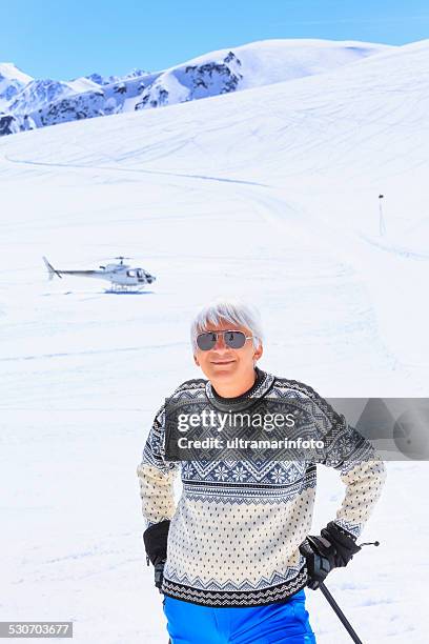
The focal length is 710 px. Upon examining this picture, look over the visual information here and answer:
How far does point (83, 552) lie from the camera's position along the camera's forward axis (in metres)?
4.15

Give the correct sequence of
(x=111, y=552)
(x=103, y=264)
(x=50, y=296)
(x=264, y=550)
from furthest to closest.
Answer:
1. (x=103, y=264)
2. (x=50, y=296)
3. (x=111, y=552)
4. (x=264, y=550)

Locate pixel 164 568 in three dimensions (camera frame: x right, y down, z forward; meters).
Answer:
(-0.16, 0.79, 2.28)

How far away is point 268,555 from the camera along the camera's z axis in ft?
6.94

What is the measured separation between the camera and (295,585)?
2162 mm

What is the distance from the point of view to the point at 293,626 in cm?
207

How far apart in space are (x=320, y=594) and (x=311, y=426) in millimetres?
1635

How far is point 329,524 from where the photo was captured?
228cm

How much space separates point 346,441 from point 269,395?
0.27 m

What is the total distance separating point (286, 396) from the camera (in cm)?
221

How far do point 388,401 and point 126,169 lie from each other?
127ft

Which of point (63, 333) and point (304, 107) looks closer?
point (63, 333)

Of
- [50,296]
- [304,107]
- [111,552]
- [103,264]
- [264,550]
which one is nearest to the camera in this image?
[264,550]

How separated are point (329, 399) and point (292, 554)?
5633 mm

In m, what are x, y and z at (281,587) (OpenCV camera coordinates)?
(0.20, 0.79, 2.13)

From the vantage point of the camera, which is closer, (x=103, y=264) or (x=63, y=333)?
(x=63, y=333)

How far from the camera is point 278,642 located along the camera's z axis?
2.03 meters

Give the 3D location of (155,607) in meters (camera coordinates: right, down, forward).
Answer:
(-0.29, 1.40, 3.49)

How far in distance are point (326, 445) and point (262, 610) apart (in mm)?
520

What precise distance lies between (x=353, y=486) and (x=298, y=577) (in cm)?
33

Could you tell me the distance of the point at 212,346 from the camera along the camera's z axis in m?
2.19

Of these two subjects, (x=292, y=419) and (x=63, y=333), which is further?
(x=63, y=333)

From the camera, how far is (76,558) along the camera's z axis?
4074mm
